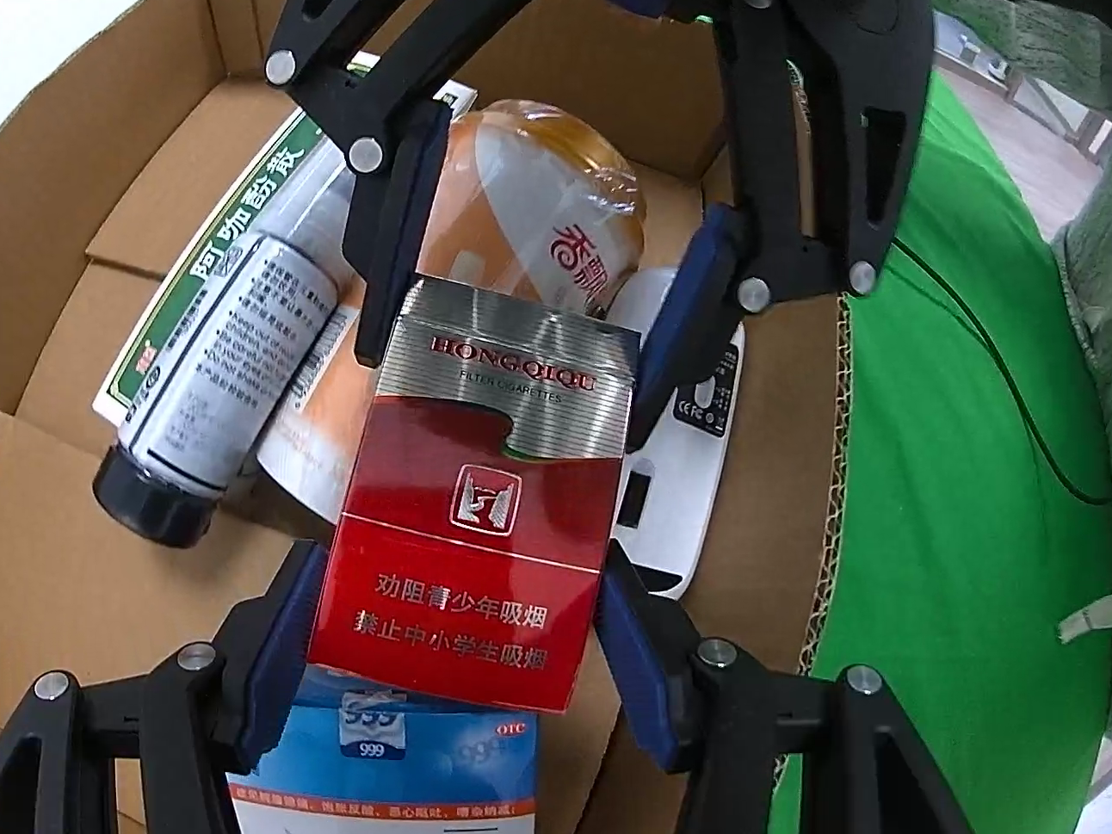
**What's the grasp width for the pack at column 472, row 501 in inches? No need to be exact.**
2

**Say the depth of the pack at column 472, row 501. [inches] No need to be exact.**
4

